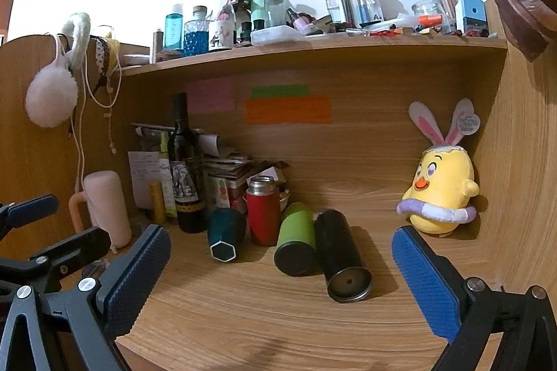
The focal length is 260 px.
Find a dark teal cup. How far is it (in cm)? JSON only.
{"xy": [225, 234], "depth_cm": 42.1}
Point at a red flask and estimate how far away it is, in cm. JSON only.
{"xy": [262, 211], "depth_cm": 45.9}
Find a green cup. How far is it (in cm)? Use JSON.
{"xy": [295, 243], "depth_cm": 36.9}
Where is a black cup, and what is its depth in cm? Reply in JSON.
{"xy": [340, 255], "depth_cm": 33.0}
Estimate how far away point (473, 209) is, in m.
0.378
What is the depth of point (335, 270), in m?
0.305
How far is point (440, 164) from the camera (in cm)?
42.2
